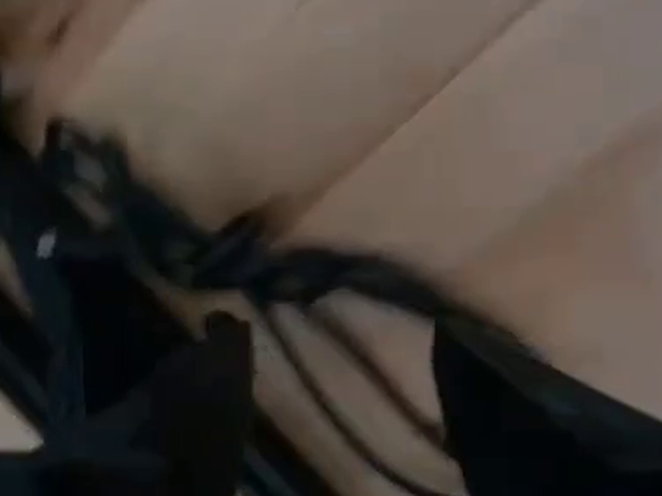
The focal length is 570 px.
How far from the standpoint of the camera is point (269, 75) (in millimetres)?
195

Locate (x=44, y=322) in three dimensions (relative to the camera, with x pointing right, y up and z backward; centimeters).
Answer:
(-9.5, -2.5, -18.2)

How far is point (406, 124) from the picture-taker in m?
0.19

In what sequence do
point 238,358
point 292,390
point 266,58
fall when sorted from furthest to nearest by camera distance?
point 292,390
point 266,58
point 238,358

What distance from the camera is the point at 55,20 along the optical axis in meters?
0.21

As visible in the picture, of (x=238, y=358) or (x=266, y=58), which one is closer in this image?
(x=238, y=358)

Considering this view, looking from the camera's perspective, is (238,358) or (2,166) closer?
(238,358)

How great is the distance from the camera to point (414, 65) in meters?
0.18

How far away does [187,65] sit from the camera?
0.20 metres

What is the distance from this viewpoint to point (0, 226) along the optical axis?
0.20m

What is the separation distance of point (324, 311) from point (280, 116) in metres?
0.07

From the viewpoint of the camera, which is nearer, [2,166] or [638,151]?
[638,151]

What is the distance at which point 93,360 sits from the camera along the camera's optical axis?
17.1cm

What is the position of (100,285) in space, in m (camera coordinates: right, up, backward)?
(-0.079, -0.013, -0.190)

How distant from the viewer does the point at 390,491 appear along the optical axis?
22.3 centimetres

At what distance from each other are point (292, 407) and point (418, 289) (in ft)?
0.23

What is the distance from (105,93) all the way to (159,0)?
0.04 meters

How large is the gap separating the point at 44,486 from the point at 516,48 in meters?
0.18

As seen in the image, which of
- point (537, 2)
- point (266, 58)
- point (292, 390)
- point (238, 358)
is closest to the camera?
point (238, 358)

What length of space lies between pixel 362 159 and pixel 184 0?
8.4 cm

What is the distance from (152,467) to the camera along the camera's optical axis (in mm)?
54

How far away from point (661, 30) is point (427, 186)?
0.08 metres

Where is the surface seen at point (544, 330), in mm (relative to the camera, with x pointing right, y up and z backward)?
(72, -28, -196)
